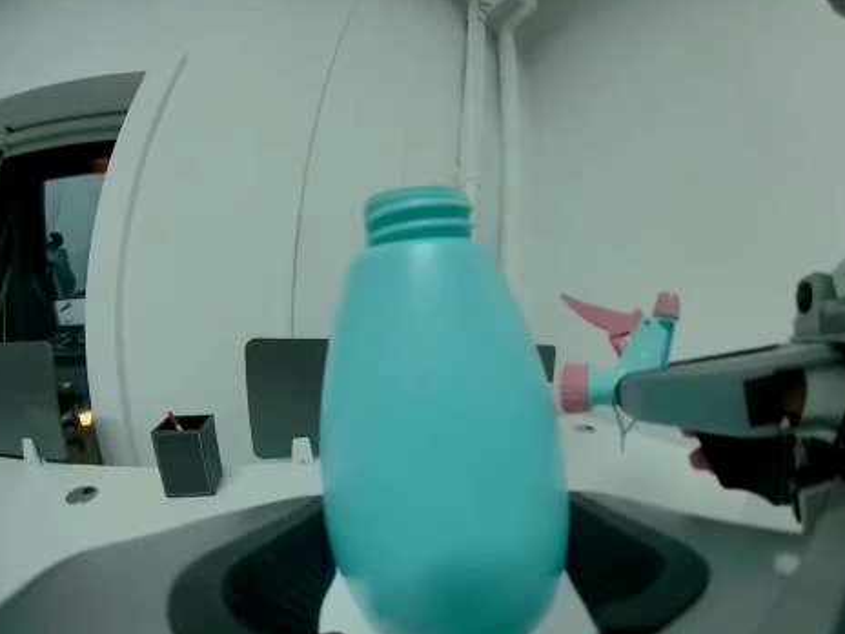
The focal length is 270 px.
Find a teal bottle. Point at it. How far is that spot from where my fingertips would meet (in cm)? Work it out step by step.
Where the fingertips would meet: at (459, 485), depth ≈ 11.0 cm
Teal bottle: at (439, 436), depth ≈ 5.2 cm
Ahead = object depth - fingertip depth = 5.2 - 11.0 = -5.8 cm
Right of the fingertips ≈ -0.8 cm
Down from the fingertips ≈ -3.8 cm
Straight-line distance = √(ahead² + right² + down²) = √((-5.8)² + (-0.8)² + (-3.8)²) = 7.0 cm
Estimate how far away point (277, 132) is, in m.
0.55
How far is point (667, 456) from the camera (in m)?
0.56
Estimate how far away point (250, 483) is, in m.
0.40
